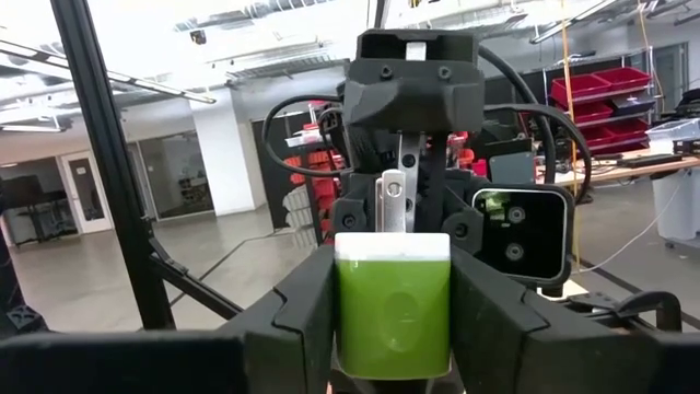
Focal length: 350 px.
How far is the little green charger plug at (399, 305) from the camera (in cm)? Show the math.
Actual span ≈ 2.7 cm
Edge pixels: (340, 305), (448, 305)
Span in the image = 448 − 340 = 108 px
Depth = focal length × actual span / span in the image = 350 × 2.7 / 108 = 8.8 cm
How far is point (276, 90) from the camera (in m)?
5.520
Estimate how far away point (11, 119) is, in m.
4.847
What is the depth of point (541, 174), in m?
2.209
